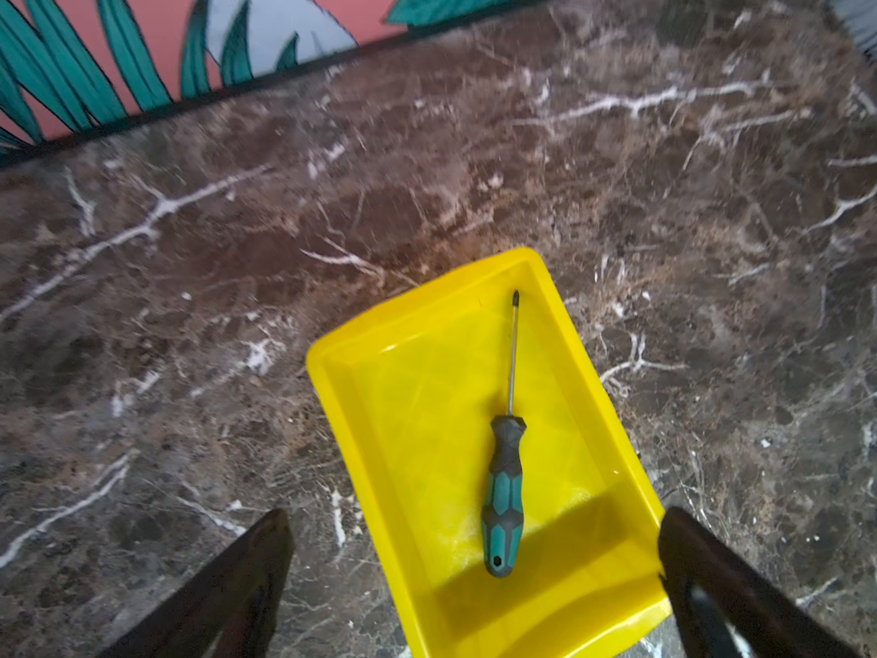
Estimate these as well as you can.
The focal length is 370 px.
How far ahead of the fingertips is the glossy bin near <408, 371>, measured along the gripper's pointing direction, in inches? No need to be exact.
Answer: 8
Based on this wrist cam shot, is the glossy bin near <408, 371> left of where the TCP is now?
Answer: Yes.
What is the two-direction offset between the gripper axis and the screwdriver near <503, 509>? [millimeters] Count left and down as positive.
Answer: -24, 157
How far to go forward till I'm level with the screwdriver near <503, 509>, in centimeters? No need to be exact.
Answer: 13
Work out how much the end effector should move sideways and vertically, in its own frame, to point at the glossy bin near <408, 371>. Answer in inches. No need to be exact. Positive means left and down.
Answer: 2, 4
